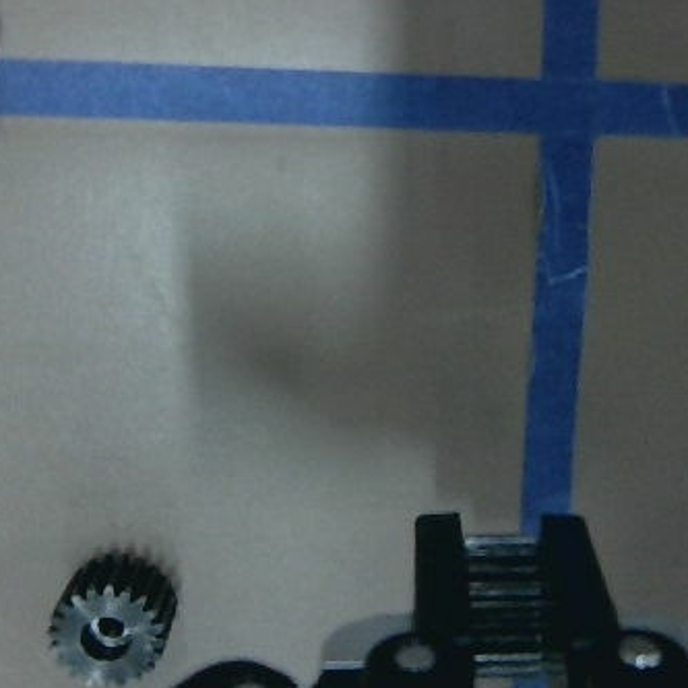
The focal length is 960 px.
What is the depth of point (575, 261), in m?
0.182
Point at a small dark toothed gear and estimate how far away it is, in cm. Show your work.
Location: (114, 612)
Edges: (63, 597), (165, 648)
Span in the image = sqrt((165 - 63)**2 + (648 - 597)**2) = 114 px
True span ~ 2.1 cm
Distance from the camera = focal length * true span / span in the image = 960 * 2.1 / 114 = 17.7 cm
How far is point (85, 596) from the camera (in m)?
0.179
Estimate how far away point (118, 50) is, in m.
0.169
